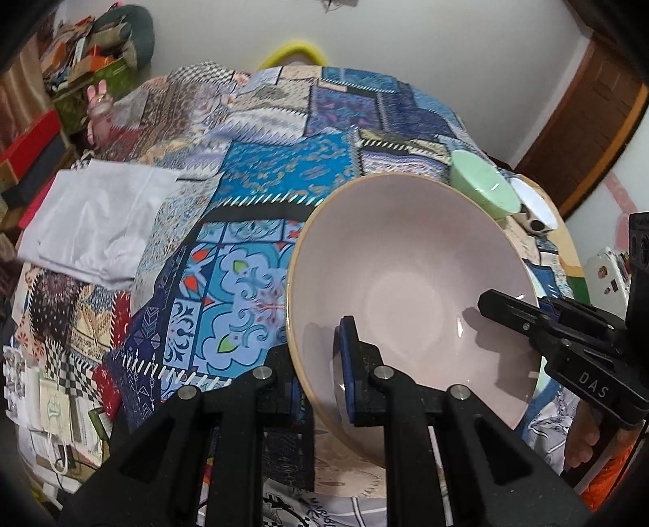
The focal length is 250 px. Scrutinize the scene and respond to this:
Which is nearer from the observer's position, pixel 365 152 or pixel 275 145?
pixel 365 152

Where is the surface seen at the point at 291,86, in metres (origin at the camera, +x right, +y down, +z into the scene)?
(-0.097, -0.513, 0.593)

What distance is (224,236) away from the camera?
248mm

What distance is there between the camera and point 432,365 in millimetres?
136

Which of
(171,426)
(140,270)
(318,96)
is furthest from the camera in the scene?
(318,96)

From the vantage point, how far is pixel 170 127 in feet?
1.899

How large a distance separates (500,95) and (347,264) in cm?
216.3

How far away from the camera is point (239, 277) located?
21.8 cm

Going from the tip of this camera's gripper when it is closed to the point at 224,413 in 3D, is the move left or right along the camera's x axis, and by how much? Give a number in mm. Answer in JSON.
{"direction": "left", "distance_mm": 28}

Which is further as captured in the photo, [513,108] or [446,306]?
[513,108]

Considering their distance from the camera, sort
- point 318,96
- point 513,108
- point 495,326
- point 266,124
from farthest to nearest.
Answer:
point 513,108 → point 318,96 → point 266,124 → point 495,326

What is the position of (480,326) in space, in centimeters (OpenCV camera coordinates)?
(10.4, 4.3, 14.0)

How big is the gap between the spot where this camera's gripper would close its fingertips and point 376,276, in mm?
45

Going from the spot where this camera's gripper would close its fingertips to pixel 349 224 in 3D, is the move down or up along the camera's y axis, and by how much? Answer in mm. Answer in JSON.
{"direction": "up", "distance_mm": 54}

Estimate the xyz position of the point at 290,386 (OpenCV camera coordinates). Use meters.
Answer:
(-0.012, 0.041, 0.075)

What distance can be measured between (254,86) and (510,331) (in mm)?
819

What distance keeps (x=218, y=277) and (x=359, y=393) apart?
0.617ft

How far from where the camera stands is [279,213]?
0.866 feet

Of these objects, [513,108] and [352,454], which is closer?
[352,454]

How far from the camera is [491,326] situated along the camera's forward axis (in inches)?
5.35

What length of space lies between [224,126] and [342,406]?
51.9 centimetres

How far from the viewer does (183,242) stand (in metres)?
0.243

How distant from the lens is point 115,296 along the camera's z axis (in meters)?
0.280

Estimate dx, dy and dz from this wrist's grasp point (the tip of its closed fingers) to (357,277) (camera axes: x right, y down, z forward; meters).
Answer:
(0.019, -0.026, 0.011)

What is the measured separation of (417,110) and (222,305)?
0.723m

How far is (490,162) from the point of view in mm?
556

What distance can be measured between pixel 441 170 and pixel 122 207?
0.603 meters
